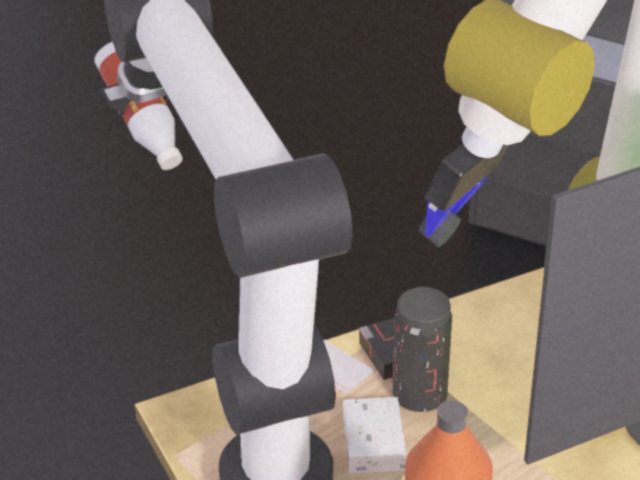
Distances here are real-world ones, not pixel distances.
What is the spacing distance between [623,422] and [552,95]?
48.1 centimetres

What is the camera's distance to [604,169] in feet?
6.88

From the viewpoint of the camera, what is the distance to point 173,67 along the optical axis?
76.26 inches

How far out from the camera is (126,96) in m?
2.22

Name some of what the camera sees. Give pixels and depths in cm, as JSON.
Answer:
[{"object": "box", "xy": [373, 435], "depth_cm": 203.4}]

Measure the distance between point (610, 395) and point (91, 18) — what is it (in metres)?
2.45

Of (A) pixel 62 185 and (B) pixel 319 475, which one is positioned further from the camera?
(A) pixel 62 185

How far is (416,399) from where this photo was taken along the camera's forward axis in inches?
82.01

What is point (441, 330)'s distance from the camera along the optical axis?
79.52 inches

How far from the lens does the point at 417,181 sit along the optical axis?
3.60 metres

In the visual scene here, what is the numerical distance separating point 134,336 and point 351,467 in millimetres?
1275

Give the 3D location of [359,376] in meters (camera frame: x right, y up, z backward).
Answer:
(0.049, -0.171, -2.151)

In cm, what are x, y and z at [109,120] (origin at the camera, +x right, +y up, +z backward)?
(-46.1, 26.2, -376.5)

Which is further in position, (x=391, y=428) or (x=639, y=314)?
(x=391, y=428)

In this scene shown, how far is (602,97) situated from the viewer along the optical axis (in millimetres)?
3006

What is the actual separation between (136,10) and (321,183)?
499 millimetres

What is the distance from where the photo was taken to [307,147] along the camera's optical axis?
3.69m

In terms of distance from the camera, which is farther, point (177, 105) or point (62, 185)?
point (62, 185)
